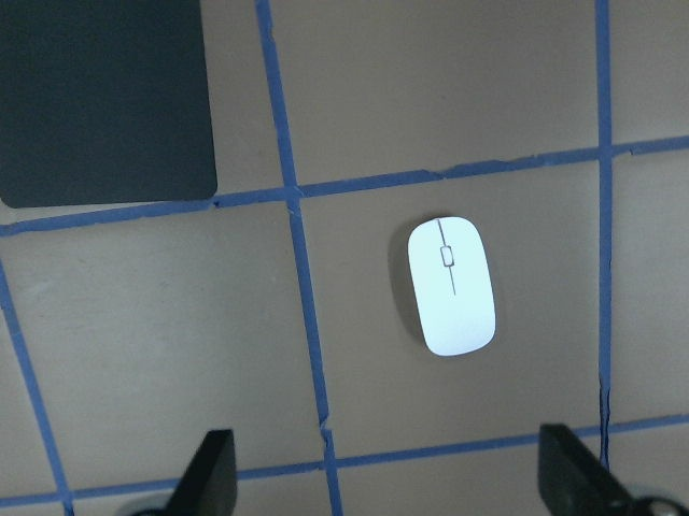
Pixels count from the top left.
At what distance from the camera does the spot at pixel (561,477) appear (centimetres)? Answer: It's about 13.0 cm away.
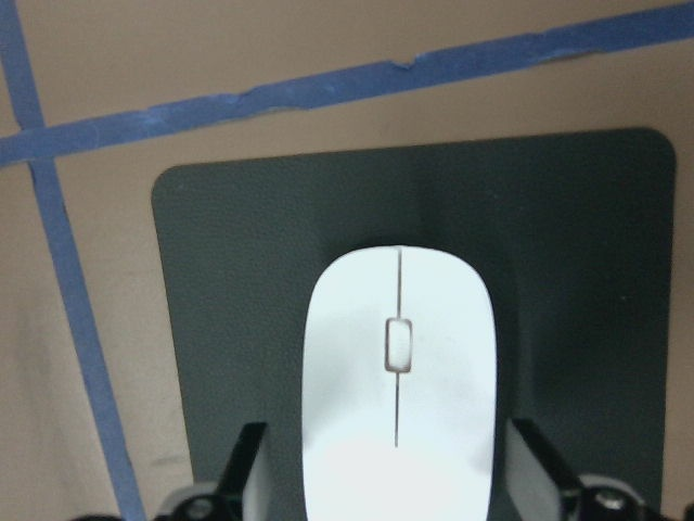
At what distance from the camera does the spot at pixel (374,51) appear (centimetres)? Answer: It's about 15.3 cm away.
